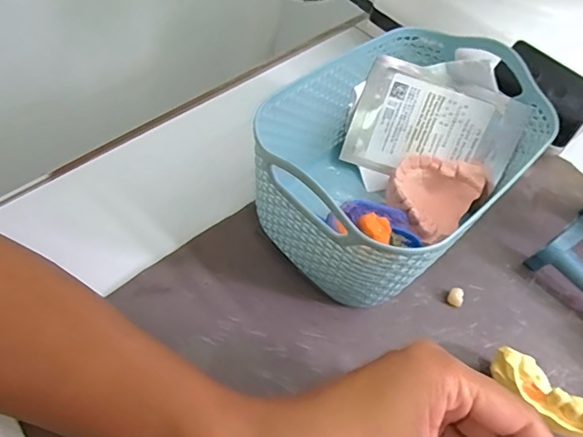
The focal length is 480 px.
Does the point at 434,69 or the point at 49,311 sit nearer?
the point at 49,311

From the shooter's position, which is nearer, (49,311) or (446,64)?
(49,311)

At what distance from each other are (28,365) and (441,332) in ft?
0.701

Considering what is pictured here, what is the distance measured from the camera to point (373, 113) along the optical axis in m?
0.324

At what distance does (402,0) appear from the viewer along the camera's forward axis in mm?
397

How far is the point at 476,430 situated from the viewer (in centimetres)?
21.4

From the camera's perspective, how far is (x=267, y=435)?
0.180 meters

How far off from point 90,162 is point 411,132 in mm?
218

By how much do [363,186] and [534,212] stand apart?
126 millimetres

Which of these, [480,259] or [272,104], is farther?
[480,259]

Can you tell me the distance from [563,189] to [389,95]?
15.6 cm

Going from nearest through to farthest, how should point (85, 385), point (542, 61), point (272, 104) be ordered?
point (85, 385)
point (272, 104)
point (542, 61)

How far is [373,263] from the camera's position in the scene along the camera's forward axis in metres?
0.225

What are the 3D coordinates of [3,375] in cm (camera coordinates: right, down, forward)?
(-11.8, 6.4, 19.6)

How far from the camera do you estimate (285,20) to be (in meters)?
0.679

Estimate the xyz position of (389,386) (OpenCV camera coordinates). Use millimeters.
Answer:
(39, 68, 193)

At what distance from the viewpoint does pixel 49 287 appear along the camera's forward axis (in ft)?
0.706

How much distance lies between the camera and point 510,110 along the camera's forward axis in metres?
0.302

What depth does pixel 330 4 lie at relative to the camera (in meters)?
0.705

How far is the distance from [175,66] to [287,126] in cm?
38.6

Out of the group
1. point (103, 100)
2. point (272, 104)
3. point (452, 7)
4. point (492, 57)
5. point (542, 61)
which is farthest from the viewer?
point (103, 100)

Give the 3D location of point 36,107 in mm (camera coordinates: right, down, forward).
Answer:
(-260, -113, 488)

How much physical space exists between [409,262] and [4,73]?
37.9cm
